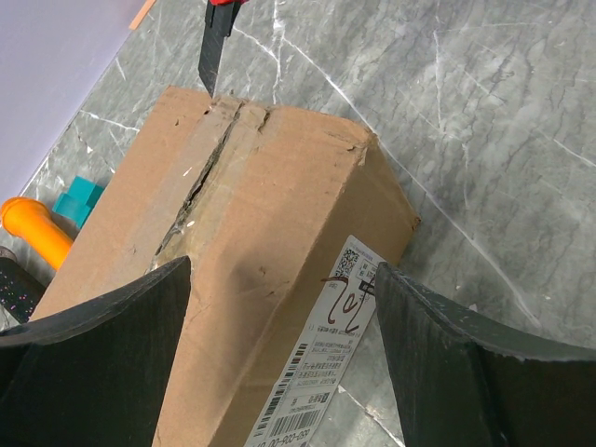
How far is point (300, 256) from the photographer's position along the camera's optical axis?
5.94 inches

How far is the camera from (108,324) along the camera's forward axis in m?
0.085

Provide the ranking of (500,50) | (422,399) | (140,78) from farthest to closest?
(140,78) → (500,50) → (422,399)

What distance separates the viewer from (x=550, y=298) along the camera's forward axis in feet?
0.631

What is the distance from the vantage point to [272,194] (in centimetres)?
16.9

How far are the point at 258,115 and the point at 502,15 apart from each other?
0.206 m

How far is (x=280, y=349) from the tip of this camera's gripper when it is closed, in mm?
37

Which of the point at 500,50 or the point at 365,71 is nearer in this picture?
the point at 500,50

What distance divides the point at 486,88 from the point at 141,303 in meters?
0.255

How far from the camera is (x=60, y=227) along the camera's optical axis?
438mm

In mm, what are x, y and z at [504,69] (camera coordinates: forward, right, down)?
(246, 142, -107)

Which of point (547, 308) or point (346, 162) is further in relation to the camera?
point (547, 308)

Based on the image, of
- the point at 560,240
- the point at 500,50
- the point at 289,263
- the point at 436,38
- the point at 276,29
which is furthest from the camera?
the point at 276,29

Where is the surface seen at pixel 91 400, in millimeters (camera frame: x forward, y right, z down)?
(79, -45, 38)

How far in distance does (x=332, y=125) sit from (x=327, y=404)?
16.6 cm

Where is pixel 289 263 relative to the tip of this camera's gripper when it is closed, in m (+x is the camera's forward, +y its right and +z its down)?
(0.003, 0.003, -0.002)

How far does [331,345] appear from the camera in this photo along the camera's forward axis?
0.196m

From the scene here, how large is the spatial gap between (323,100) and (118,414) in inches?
11.05

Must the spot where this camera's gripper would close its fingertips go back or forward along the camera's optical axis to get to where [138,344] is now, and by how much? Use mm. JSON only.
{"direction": "back", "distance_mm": 48}

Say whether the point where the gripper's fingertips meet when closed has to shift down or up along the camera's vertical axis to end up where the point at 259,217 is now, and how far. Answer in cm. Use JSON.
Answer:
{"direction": "up", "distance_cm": 2.2}

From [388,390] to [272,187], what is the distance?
0.459 ft

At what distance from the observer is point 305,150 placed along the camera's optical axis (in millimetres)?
167

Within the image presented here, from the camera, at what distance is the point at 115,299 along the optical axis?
3.88 inches

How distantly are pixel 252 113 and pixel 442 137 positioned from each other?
5.42 inches

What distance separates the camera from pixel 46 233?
1.303 feet

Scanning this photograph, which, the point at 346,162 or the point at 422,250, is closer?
the point at 346,162

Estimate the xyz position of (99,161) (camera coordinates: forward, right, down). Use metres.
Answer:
(0.457, -0.249, -0.081)
